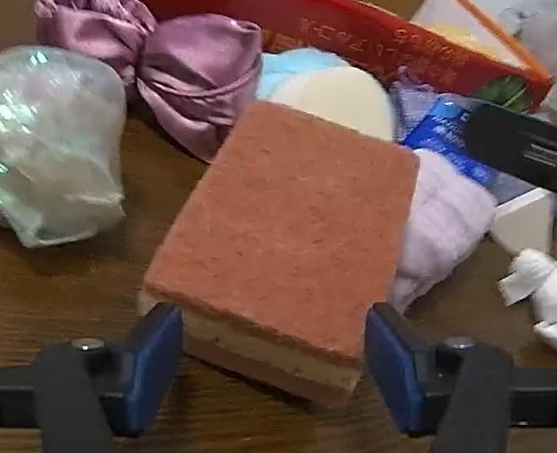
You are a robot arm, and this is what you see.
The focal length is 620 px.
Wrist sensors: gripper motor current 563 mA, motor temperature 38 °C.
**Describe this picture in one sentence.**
A gripper's two dark fingers are on either side of a layered, reddish-brown sponge-like block on a dark wooden surface, with purple fabric, clear plastic and a red box among the clutter behind it.

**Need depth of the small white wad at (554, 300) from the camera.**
286 mm

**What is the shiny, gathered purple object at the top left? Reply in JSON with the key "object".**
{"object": "satin scrunchie"}

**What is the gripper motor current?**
563 mA

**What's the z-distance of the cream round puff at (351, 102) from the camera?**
271 mm

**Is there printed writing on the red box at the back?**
Yes, the red box has pale printed characters on it.

